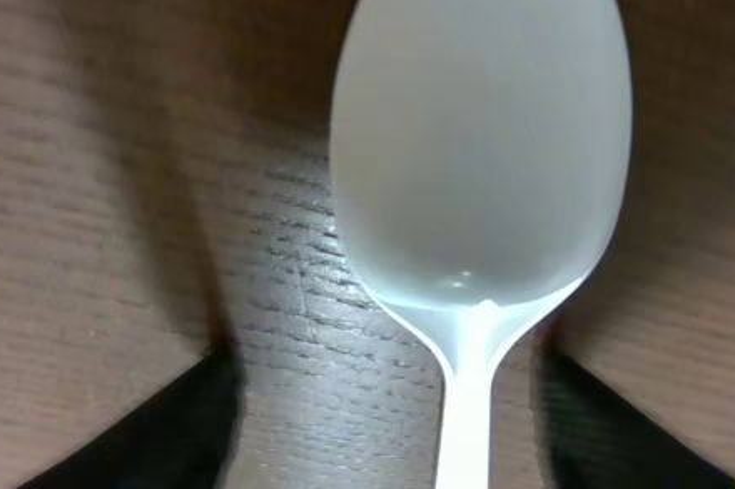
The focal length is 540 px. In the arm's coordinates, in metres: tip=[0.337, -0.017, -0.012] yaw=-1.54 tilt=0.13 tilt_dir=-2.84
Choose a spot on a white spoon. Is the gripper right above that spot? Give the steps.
White spoon: pixel (480, 147)
Where the gripper would land: (375, 372)
Error right in the image: about 0.012 m
Error up in the image: about 0.050 m
Image right, in the arm's axes = (cos(yaw), sin(yaw)) = (cos(-1.54), sin(-1.54)) = (0.031, -1.000)
Image up, in the arm's axes = (-sin(yaw), cos(yaw)) = (1.000, 0.031)
Move = error right * image right + error up * image up = 0.012 * (0.031, -1.000) + 0.050 * (1.000, 0.031) = (0.050, -0.010) m
New position = tip + move = (0.337, -0.017) + (0.050, -0.010) = (0.387, -0.027) m
Length of the move = sqrt(0.050^2 + (-0.010)^2) = 0.051 m
Lined up (within 0.02 m)? 0.051 >= 0.02, so no
